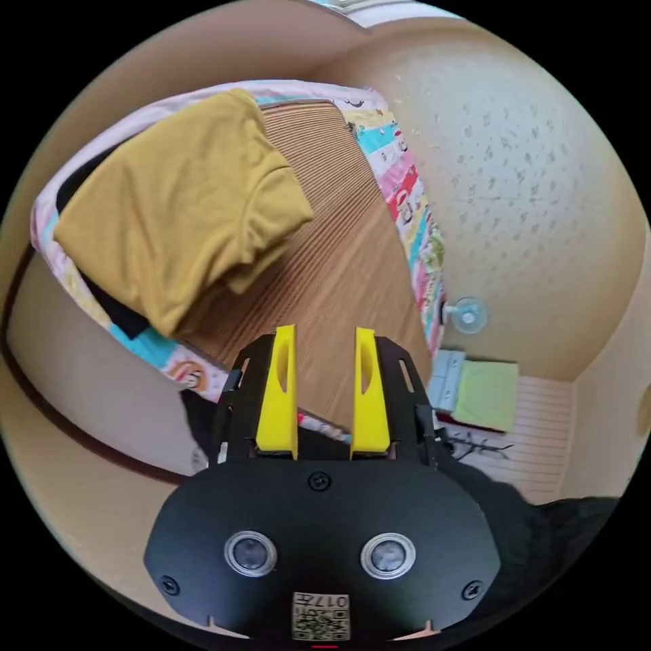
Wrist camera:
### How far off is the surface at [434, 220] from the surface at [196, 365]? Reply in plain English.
Between the surface at [196, 365] and the surface at [434, 220], the distance is 1.42 metres.

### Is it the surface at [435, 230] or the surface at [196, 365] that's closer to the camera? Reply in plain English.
Out of the surface at [435, 230] and the surface at [196, 365], closest to the camera is the surface at [196, 365].

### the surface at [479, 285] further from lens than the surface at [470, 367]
nope

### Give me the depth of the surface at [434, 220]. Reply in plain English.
Relative to the camera, the surface at [434, 220] sits at a depth of 1.01 metres.

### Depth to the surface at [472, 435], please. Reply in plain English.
The surface at [472, 435] is at a depth of 1.69 metres.

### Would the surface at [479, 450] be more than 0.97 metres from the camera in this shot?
yep

